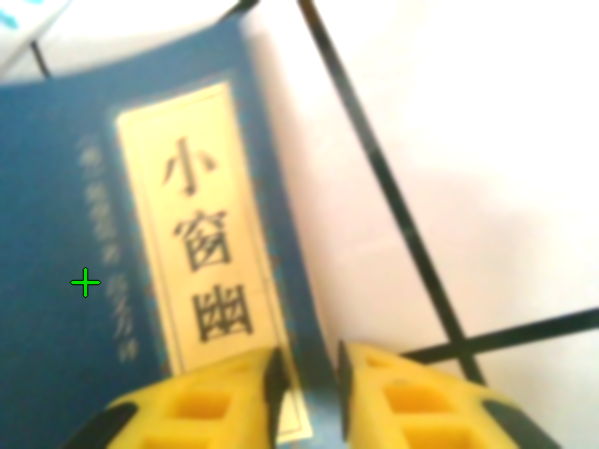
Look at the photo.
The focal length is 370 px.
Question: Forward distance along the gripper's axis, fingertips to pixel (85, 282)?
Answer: Approx. 2.7cm.

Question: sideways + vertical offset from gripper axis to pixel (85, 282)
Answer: 6.9cm to the left, then 0.6cm up.

